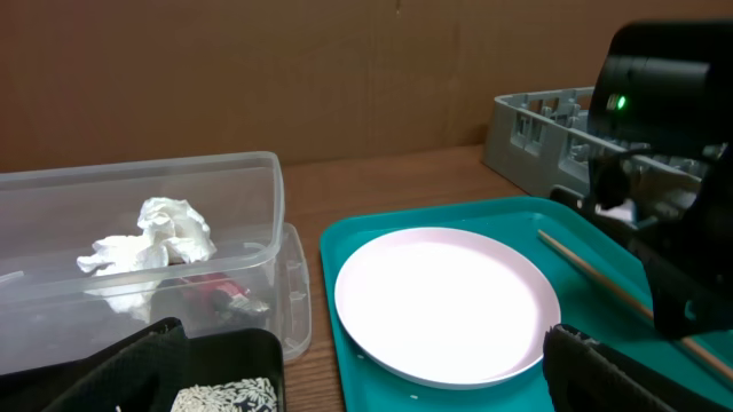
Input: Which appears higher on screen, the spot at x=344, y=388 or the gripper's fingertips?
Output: the gripper's fingertips
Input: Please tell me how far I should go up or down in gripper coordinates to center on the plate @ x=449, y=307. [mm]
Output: down 149
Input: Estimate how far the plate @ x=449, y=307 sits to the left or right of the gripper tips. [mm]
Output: right 71
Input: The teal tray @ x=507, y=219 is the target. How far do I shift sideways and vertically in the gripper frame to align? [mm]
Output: right 171 / down 141
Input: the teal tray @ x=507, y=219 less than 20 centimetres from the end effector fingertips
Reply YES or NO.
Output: NO
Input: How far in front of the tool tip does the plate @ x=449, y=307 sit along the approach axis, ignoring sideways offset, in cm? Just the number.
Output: 18.3
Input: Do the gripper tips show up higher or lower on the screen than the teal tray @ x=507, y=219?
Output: lower
